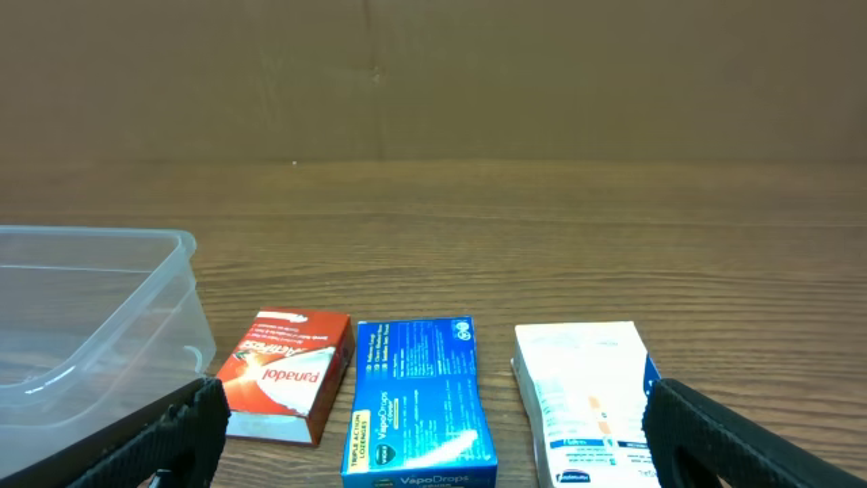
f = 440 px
Tell me the distance from the viewpoint to the container @ column 106, row 340. I need it in cm. -> 22.4
The container @ column 106, row 340 sits on which side of the fingers, left or right? -> left
